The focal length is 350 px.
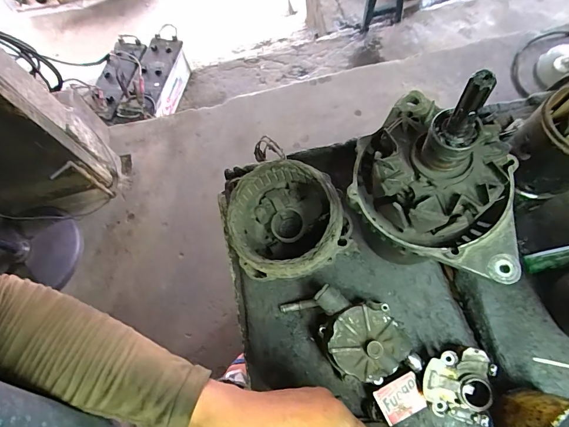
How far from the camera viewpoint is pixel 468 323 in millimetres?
436

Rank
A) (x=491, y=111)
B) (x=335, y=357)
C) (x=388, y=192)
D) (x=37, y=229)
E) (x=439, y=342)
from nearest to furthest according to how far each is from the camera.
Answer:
1. (x=388, y=192)
2. (x=335, y=357)
3. (x=439, y=342)
4. (x=491, y=111)
5. (x=37, y=229)

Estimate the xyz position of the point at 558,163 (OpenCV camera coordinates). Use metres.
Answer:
(0.250, -0.046, 0.318)

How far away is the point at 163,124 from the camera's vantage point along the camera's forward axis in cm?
166.3

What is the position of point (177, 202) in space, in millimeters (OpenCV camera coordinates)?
(-469, -50, 1526)

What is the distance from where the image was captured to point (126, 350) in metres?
0.29

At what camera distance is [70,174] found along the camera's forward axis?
137.7 cm

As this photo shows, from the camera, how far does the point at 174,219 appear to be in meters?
1.49

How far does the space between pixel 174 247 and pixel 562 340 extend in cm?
129.1

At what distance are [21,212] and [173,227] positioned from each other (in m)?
0.69

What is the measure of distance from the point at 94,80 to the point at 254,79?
34.56 inches

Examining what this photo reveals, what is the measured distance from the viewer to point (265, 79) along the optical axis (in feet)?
6.72

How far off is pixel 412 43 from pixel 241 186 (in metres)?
2.16

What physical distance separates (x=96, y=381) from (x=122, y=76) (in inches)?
73.37

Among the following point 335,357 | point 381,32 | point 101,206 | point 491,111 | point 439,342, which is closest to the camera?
point 335,357

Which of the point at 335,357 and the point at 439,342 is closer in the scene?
the point at 335,357

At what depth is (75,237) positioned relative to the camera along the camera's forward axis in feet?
4.67

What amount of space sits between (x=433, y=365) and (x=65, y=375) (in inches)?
13.98

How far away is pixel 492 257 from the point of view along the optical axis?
292mm

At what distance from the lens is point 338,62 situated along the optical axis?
207.9 centimetres

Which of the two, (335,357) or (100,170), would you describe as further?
(100,170)

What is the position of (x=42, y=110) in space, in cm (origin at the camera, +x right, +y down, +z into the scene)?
(-80.1, -34.0, 115.5)
